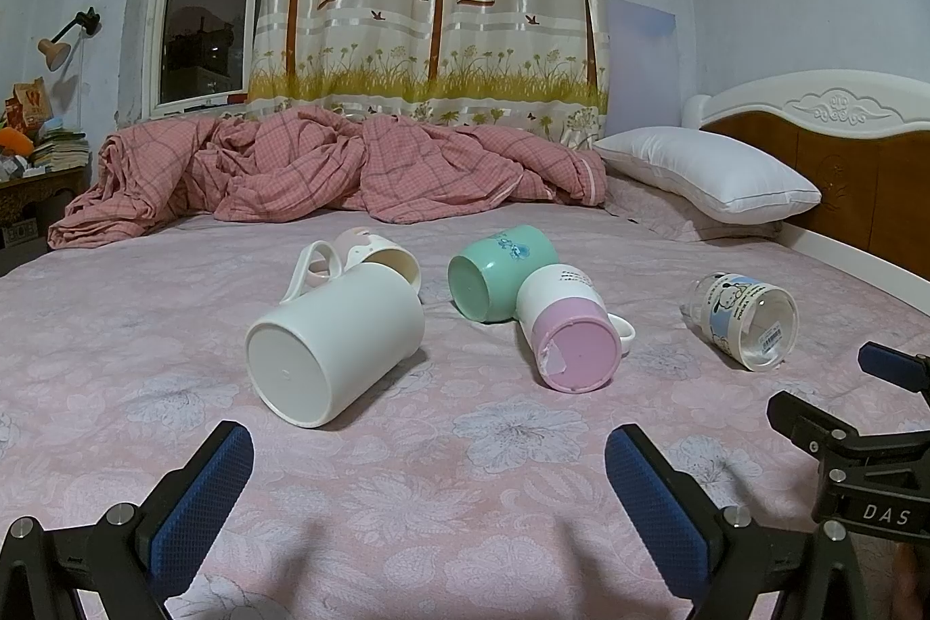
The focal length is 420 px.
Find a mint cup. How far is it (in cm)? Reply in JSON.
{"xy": [497, 269], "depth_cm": 38.8}
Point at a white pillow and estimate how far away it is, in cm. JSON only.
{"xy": [706, 174], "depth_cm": 74.5}
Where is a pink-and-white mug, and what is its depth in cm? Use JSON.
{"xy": [568, 326], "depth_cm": 27.9}
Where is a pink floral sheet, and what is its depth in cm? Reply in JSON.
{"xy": [429, 529], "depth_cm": 17.1}
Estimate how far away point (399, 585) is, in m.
0.14
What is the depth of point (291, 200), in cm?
90.6
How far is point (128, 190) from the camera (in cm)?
79.2
